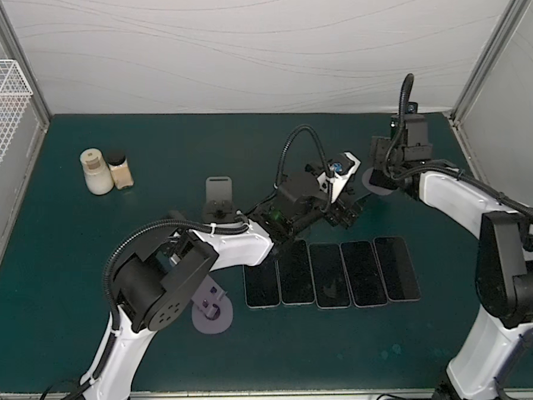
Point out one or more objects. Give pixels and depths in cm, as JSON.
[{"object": "phone with cracked screen", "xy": [360, 261], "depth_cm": 94.6}, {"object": "small brown bottle", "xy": [118, 164], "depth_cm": 101.3}, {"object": "black folding phone stand", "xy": [291, 192], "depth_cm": 72.1}, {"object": "cream plastic bottle", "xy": [99, 180], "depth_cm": 105.1}]
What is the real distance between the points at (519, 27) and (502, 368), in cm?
79.6
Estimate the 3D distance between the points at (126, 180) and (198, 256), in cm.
56.5
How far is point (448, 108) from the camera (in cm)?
129.1
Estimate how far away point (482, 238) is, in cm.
54.1
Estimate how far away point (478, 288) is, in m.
0.559
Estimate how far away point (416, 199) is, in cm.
73.1
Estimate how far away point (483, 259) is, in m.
0.543
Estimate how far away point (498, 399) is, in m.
0.637
